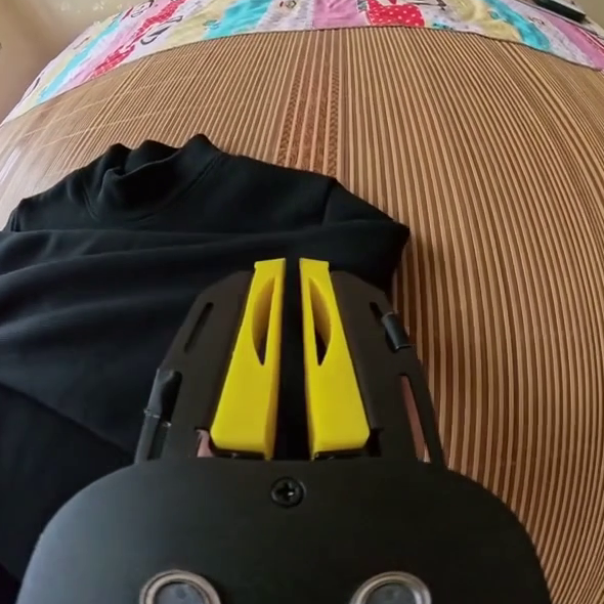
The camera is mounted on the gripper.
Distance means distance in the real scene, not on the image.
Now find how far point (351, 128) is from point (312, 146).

4.8 centimetres

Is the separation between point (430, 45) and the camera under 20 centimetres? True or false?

False

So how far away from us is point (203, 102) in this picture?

30.7 centimetres

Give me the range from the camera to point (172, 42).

41.3 centimetres

